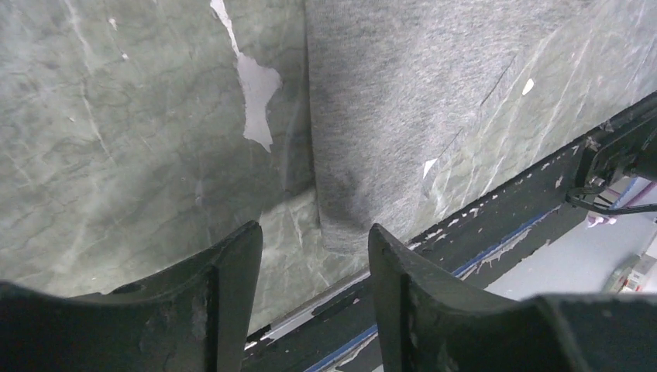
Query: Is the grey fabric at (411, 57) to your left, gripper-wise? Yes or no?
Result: No.
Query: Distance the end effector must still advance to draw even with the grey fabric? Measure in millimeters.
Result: 64 mm ahead.
